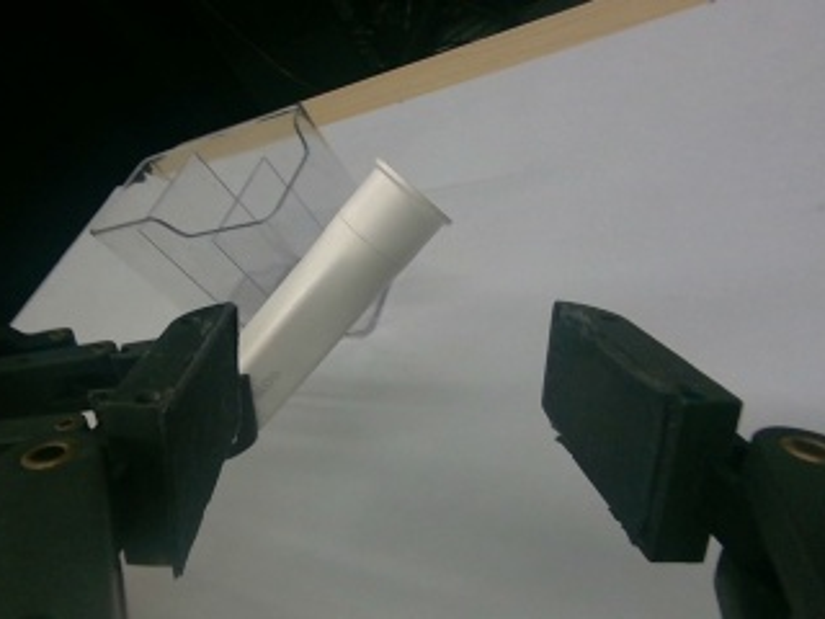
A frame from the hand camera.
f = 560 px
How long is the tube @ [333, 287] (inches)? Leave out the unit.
2.7
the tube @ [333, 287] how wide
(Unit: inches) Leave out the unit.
0.9
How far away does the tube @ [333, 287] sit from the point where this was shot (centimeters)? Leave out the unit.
15.2
